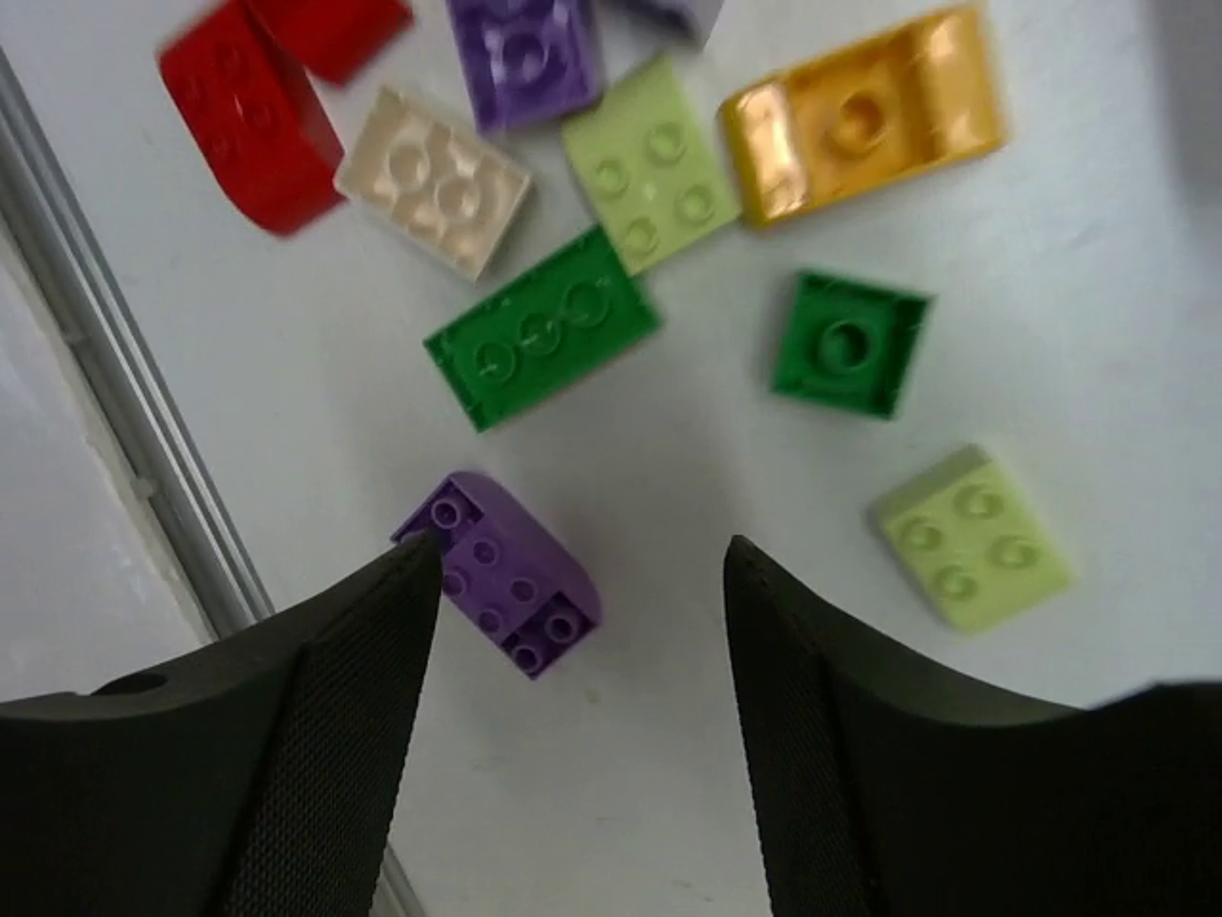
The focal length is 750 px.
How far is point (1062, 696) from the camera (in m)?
0.217
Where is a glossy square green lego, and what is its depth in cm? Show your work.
Position in the image: (646, 167)
Endpoints: (609, 91), (689, 246)
Span in the image = sqrt((689 - 609)**2 + (246 - 91)**2) = 174 px
Physical span ~ 4.3 cm
Distance = focal length * physical span / span in the image = 750 * 4.3 / 174 = 18.5 cm
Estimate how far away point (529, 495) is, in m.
0.237
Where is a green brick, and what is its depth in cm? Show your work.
Position in the image: (850, 335)
Endpoints: (787, 328), (910, 359)
Span in the image = sqrt((910 - 787)**2 + (359 - 328)**2) = 127 px
Physical span ~ 3.0 cm
Distance = focal length * physical span / span in the image = 750 * 3.0 / 127 = 17.7 cm
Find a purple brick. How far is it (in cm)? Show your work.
Position in the image: (510, 577)
Endpoints: (429, 496), (575, 642)
Span in the image = sqrt((575 - 429)**2 + (642 - 496)**2) = 206 px
Physical span ~ 6.1 cm
Distance = focal length * physical span / span in the image = 750 * 6.1 / 206 = 22.2 cm
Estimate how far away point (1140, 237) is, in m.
0.181
